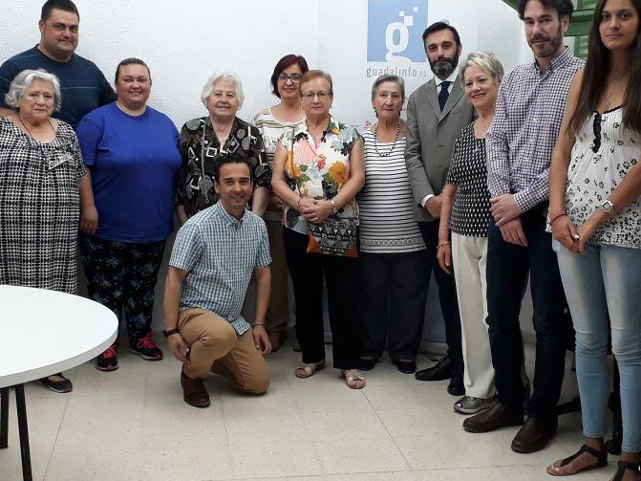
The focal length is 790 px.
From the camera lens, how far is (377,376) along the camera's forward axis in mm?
4074

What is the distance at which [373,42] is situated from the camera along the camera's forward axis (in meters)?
4.33

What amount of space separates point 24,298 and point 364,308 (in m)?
2.14

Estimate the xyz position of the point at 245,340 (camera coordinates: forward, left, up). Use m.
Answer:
(3.73, 0.35, -0.47)

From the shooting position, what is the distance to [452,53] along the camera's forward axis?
12.8 ft

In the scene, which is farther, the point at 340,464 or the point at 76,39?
the point at 76,39

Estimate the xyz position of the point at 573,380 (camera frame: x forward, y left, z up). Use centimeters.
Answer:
(405, -130, -72)

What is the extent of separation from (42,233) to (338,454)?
69.1 inches

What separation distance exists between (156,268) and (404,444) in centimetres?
182

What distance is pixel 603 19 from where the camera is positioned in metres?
2.54

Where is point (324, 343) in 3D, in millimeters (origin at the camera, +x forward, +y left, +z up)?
(4391, -22, -572)

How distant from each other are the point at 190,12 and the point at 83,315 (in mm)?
2917

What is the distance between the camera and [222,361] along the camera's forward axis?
12.3 ft

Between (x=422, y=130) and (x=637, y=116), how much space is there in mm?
1490

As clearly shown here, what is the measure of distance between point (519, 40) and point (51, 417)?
3270mm

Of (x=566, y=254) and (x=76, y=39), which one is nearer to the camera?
(x=566, y=254)

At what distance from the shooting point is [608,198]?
2.57 metres

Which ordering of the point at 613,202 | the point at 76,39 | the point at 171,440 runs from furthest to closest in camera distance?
the point at 76,39 > the point at 171,440 > the point at 613,202

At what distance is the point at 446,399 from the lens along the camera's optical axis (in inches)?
147

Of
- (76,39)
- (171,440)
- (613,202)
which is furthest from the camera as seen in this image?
(76,39)

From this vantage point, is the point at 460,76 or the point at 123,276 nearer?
the point at 460,76

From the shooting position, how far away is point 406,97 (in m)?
4.31

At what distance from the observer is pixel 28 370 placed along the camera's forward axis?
1.68 metres
